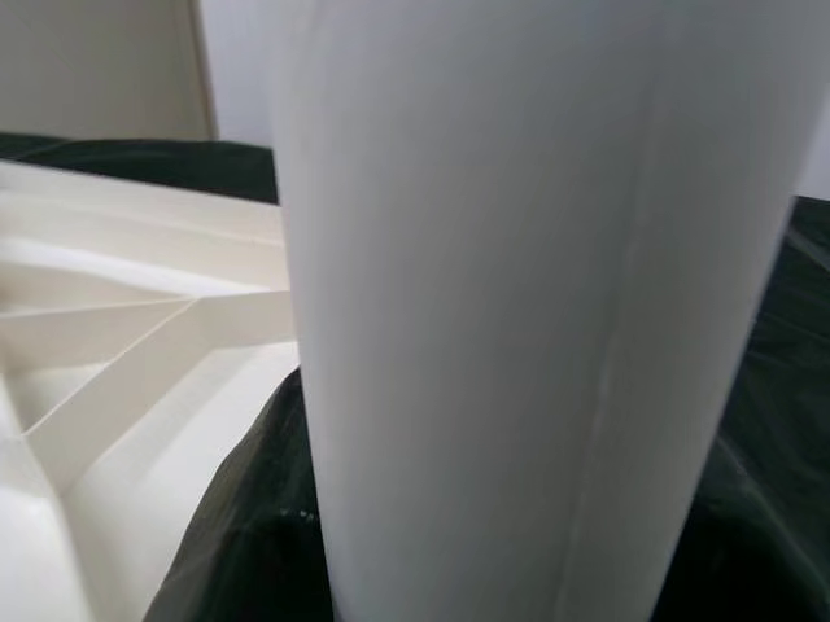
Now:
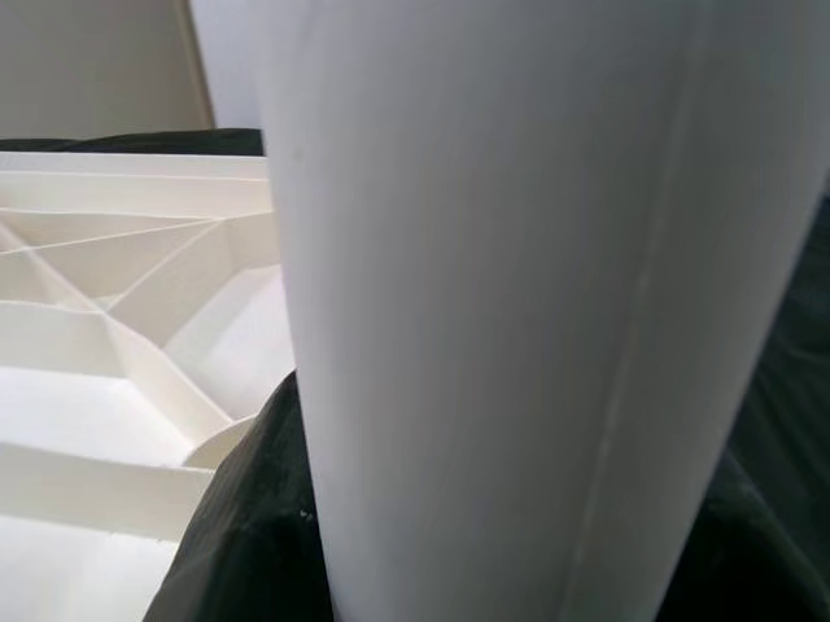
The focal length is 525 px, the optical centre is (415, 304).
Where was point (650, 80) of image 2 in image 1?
out of view
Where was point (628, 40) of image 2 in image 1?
out of view
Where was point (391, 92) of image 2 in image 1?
out of view
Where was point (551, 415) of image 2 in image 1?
out of view
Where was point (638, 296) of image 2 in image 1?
out of view
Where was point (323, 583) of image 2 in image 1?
on the gripper
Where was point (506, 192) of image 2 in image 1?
out of view
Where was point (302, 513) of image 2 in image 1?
on the gripper
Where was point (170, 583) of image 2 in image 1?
on the gripper
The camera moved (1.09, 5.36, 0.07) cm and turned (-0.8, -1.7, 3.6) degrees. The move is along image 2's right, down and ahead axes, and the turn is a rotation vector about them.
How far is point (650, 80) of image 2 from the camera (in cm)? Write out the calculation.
In image 1: out of view, so can't triangulate
Depth by eye ~ 4.0 cm
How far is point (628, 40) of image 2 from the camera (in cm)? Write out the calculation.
In image 1: out of view, so can't triangulate
Depth by eye ~ 3.8 cm
